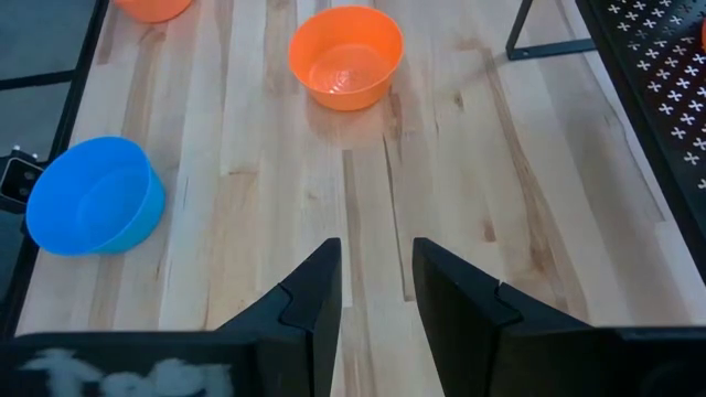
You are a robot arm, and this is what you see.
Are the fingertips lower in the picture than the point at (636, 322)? No.
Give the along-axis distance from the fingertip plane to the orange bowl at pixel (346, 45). Approx. 35.2 cm.
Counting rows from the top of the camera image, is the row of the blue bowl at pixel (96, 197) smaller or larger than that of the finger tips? The row number is smaller for the blue bowl at pixel (96, 197).
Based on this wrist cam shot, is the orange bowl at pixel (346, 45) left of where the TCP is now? yes
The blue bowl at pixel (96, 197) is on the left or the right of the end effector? The blue bowl at pixel (96, 197)? left.
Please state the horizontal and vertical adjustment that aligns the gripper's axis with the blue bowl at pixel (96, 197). The gripper should go 27.9 cm to the left and 7.7 cm down.
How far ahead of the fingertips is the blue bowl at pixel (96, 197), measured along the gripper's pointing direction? About 25.3 cm.
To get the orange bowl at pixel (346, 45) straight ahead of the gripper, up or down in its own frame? Move up.
